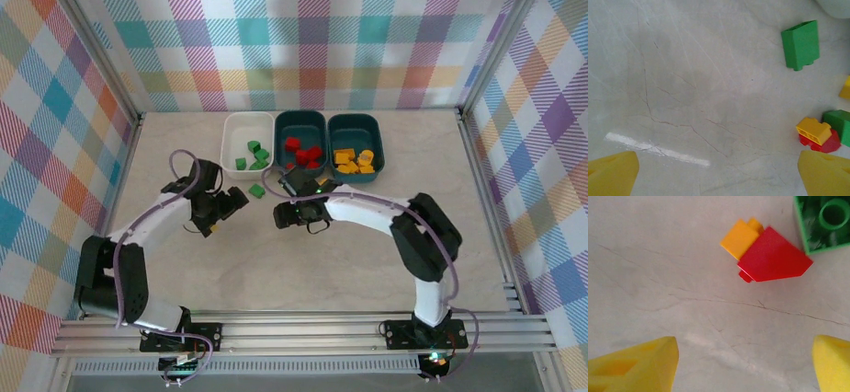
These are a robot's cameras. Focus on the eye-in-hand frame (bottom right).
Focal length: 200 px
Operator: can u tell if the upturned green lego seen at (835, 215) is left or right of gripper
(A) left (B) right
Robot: B
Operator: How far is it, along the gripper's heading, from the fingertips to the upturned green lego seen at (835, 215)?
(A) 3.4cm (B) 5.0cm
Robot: A
